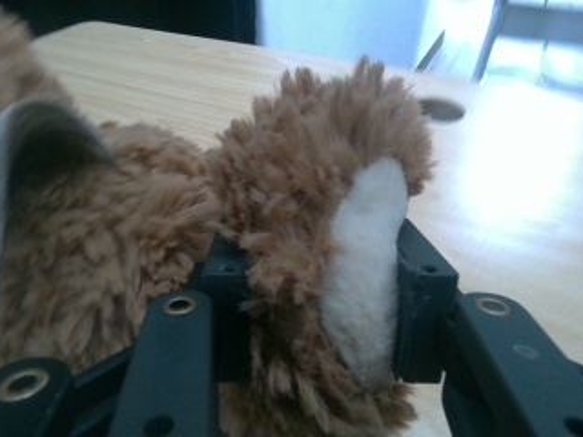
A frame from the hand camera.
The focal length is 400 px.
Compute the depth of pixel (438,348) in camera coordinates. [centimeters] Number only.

7.6

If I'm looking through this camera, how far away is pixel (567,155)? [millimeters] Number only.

320

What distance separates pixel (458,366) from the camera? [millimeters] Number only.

68

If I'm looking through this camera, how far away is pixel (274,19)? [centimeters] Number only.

169.7

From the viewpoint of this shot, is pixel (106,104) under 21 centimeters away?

no

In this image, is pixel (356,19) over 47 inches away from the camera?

yes

